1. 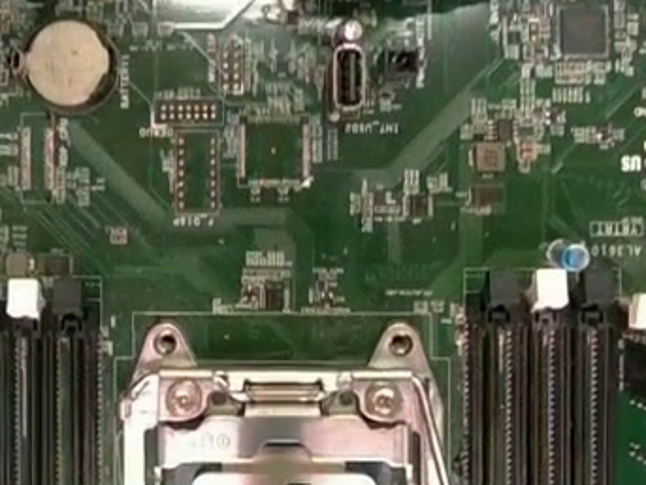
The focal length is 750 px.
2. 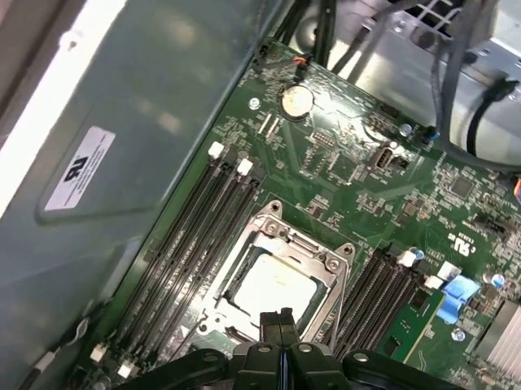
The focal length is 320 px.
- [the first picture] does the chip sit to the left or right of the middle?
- right
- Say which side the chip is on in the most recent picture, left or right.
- right
